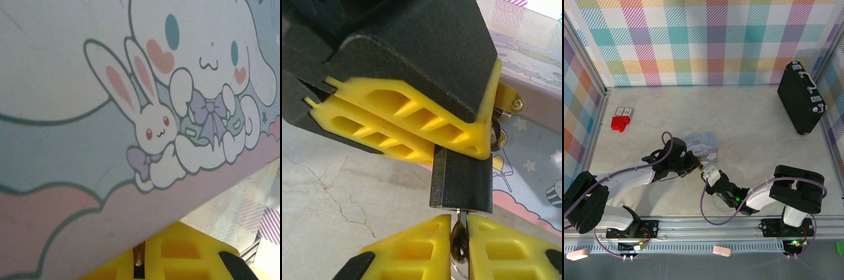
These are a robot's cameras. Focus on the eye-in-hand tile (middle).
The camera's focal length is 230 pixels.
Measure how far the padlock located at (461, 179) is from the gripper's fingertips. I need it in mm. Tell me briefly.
From the fingertips, the distance to the padlock located at (461, 179) comes to 20 millimetres.
